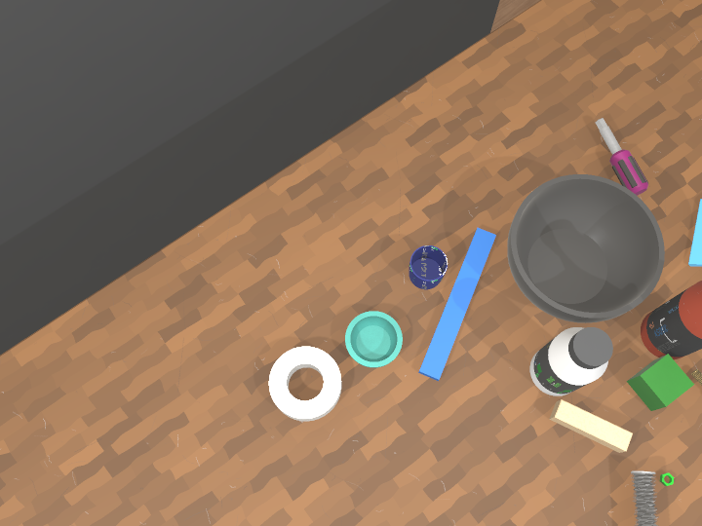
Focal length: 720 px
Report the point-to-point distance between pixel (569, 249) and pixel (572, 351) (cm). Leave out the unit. 15.8
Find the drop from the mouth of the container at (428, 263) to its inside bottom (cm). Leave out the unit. 3.0
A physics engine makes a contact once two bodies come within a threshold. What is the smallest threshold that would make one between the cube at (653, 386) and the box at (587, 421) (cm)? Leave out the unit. 3.2
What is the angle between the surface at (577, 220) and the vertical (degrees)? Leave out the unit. 42
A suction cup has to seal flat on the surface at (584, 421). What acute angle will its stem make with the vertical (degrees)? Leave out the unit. 0
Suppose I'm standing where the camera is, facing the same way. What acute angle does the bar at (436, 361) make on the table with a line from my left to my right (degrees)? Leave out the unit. 67
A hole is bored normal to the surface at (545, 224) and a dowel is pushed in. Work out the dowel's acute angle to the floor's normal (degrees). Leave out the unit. 47
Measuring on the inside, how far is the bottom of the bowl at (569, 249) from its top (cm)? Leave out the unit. 6.0
